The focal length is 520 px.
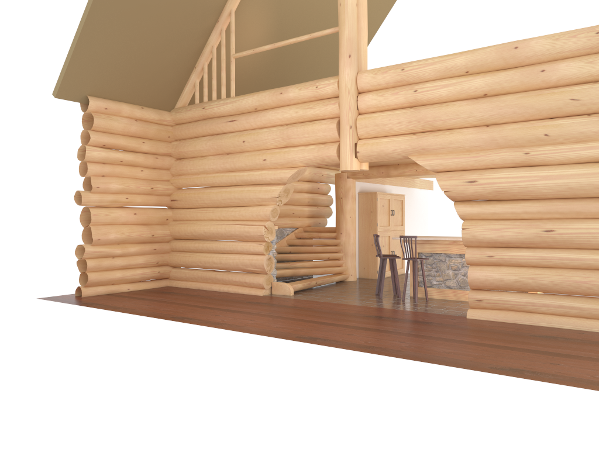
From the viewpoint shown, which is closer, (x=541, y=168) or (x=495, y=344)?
(x=495, y=344)

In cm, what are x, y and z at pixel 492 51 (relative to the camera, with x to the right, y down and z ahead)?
(313, -281, 843)

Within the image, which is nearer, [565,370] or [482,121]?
[565,370]

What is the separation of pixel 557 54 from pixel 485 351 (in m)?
4.72

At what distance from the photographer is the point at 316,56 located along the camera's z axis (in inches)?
603

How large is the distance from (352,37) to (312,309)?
17.1ft

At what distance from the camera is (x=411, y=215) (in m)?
17.6

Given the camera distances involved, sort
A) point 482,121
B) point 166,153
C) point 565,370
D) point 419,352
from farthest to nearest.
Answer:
1. point 166,153
2. point 482,121
3. point 419,352
4. point 565,370

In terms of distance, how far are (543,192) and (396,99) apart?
10.0 feet

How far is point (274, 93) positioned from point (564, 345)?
7.36m

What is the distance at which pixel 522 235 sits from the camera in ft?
26.6

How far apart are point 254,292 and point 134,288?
119 inches

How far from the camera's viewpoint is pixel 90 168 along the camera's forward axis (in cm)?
1132

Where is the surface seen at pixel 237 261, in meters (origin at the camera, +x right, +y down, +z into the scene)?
(-1.40, 0.84, 11.70)

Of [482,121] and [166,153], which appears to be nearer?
[482,121]

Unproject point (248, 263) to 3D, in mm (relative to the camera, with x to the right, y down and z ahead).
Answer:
(-1120, 861, 11483)

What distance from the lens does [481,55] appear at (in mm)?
8534

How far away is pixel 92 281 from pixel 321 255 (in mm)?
5621

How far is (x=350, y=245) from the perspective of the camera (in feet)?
45.8

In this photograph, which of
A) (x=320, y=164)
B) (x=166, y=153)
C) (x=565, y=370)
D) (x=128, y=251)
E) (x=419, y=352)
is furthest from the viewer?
(x=166, y=153)

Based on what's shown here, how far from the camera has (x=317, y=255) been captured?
537 inches

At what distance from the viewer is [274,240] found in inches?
460

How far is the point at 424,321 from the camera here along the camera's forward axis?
8302mm
